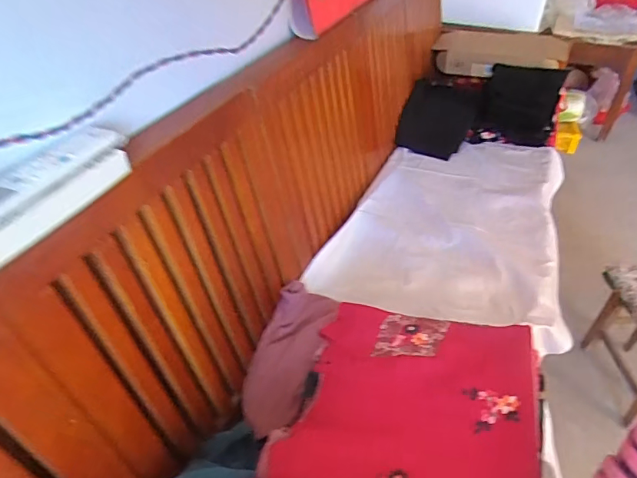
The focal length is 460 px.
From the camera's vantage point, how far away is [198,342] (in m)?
0.721

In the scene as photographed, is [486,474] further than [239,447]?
No

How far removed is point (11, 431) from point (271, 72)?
0.604m

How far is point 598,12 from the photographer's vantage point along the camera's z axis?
6.289 feet

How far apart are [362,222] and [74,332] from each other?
30.08 inches

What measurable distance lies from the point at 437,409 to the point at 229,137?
499 millimetres

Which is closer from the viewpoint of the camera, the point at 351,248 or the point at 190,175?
the point at 190,175

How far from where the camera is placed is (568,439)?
105.6 centimetres

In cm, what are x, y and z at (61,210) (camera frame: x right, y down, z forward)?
(-26.0, -2.9, 48.3)

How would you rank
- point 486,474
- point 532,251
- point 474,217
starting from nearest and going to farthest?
point 486,474, point 532,251, point 474,217

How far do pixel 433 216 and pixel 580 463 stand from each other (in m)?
0.669

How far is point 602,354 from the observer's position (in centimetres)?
125.8

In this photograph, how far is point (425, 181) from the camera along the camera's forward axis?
1.306 m

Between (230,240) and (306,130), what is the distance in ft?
1.070

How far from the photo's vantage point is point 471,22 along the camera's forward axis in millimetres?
2067

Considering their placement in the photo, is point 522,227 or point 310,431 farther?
point 522,227

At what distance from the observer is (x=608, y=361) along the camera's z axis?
1242 mm

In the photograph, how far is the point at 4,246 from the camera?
1.424ft

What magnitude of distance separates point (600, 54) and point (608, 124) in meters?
0.407

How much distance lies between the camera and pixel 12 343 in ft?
1.493

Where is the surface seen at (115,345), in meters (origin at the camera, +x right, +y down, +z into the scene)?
(-0.248, 0.131, 0.580)

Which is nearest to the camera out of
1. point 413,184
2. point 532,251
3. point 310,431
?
point 310,431

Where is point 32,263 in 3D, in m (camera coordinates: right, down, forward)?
(-0.278, 0.024, 0.466)
